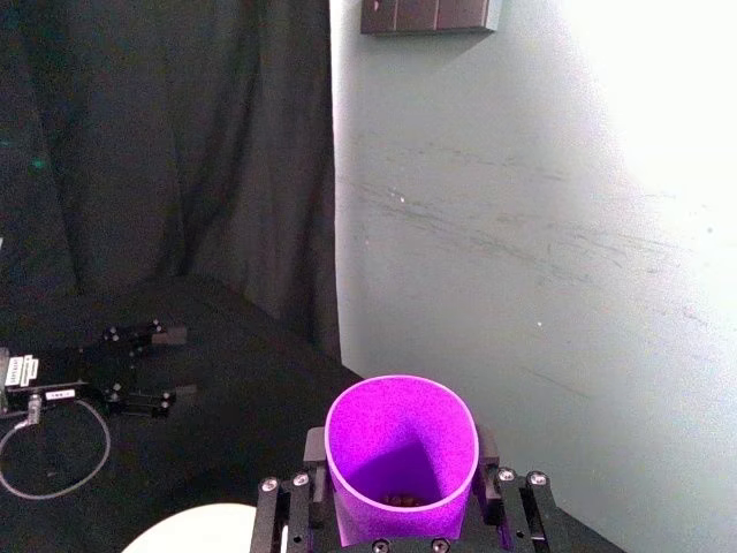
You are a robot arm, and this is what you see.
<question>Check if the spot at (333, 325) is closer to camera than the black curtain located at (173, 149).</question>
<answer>No.</answer>
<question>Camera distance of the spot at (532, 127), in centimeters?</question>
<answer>Depth: 67.9 centimeters.</answer>
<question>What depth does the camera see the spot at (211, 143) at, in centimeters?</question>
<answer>Maybe 85.6 centimeters.</answer>
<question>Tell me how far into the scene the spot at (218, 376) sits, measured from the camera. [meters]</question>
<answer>Estimated at 0.615 meters.</answer>
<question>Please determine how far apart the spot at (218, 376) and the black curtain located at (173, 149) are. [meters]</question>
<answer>Somewhere around 0.446 meters.</answer>
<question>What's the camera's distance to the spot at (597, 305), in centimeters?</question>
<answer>66.7 centimeters from the camera.</answer>
